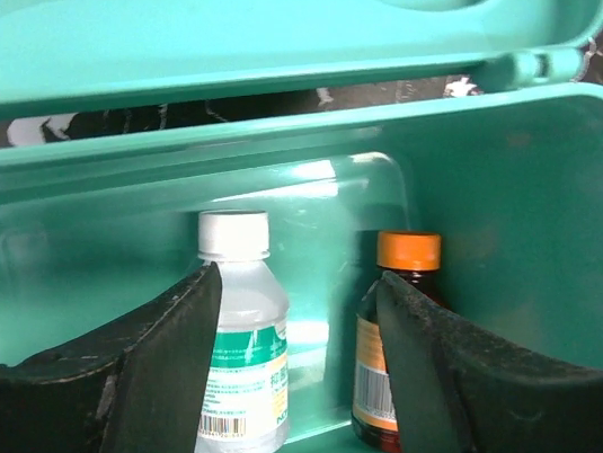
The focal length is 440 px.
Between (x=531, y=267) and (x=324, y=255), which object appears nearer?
(x=531, y=267)

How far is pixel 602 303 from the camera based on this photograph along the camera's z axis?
0.132 metres

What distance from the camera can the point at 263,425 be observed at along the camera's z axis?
172mm

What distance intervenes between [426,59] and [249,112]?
0.121m

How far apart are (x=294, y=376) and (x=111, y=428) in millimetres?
161

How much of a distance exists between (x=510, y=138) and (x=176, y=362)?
0.414 feet

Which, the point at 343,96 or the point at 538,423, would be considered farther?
the point at 343,96

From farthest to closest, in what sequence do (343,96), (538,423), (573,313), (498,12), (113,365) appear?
(343,96), (573,313), (498,12), (113,365), (538,423)

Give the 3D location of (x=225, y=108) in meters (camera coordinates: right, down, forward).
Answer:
(-0.035, -0.054, 0.204)

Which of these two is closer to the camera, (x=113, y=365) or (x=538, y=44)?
(x=113, y=365)

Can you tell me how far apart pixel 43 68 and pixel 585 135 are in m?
0.137

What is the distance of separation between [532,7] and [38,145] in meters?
0.127

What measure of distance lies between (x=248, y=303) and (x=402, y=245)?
74mm

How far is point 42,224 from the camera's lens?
7.37 inches

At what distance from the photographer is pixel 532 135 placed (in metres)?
0.140

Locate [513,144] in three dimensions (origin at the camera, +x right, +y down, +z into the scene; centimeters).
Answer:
(7.3, -2.8, 15.1)

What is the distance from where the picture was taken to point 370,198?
0.226m

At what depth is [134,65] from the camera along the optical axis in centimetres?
8.8

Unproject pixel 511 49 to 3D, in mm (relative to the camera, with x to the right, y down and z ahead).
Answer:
(56, -47, 116)

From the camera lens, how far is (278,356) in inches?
6.95

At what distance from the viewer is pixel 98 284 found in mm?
195

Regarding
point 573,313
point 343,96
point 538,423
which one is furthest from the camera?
point 343,96

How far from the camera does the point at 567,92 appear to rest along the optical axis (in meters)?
0.105
